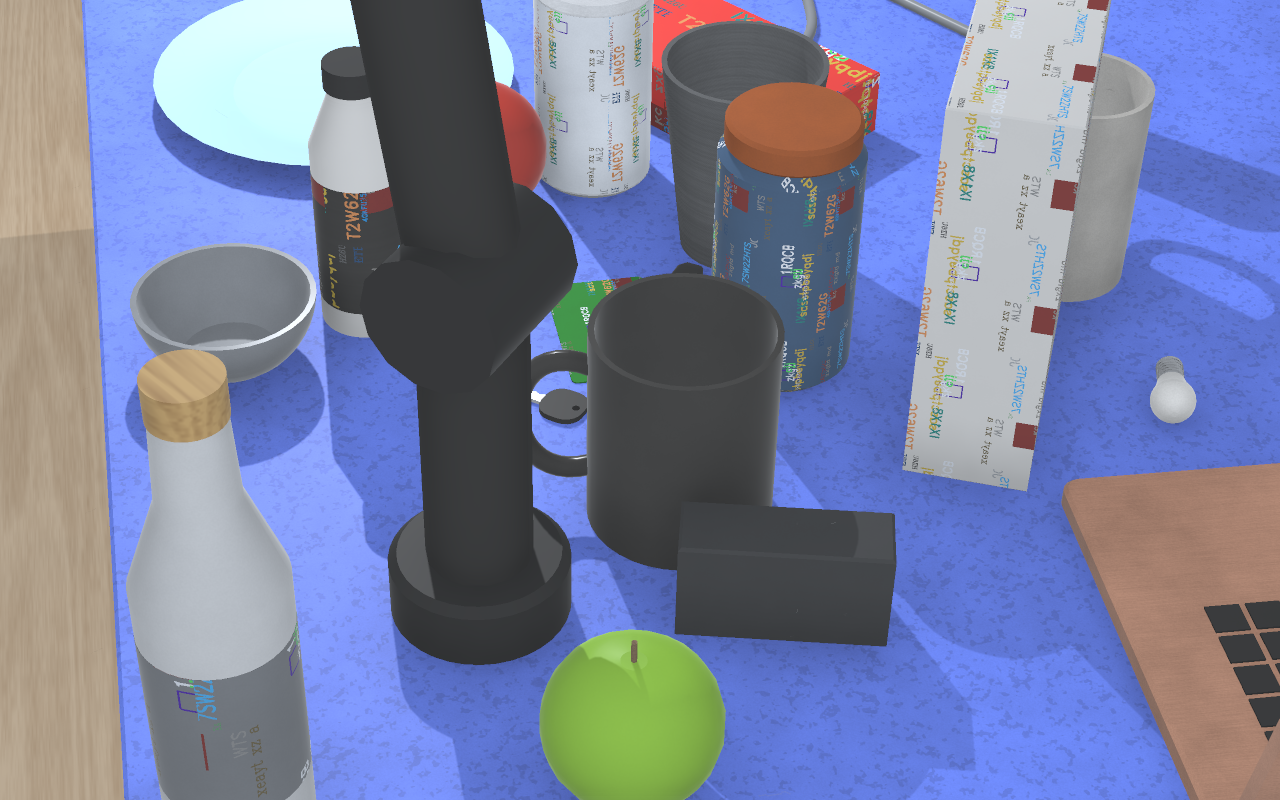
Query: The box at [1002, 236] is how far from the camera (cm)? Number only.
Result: 99.2
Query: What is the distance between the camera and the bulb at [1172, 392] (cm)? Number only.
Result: 110.6
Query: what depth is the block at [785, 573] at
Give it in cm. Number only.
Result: 96.7
